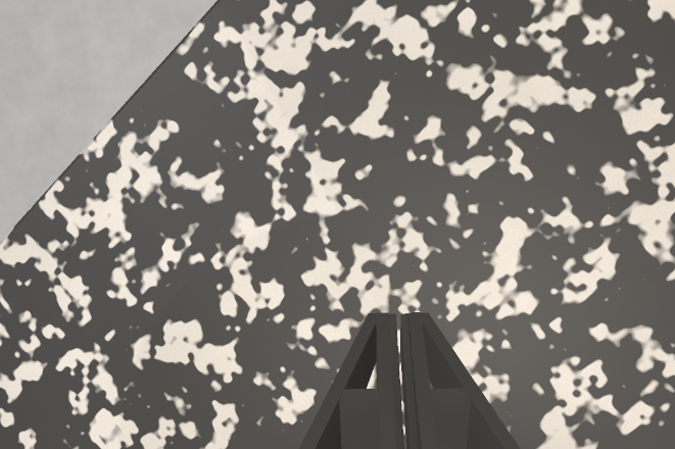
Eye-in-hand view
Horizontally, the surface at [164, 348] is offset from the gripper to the left.
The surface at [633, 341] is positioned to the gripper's right.
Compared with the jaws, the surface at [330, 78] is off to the left.
